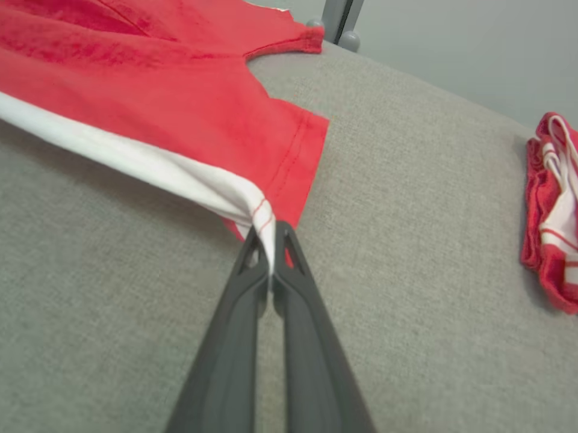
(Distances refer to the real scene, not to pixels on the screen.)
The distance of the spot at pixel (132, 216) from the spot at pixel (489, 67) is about 60 centimetres.
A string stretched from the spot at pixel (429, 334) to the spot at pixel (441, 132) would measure 18 centimetres.
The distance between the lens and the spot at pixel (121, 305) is 14 centimetres.
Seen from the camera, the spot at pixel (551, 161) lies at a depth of 24 centimetres.
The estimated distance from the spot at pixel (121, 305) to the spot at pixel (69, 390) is 4 centimetres.
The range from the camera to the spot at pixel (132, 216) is 16 centimetres.
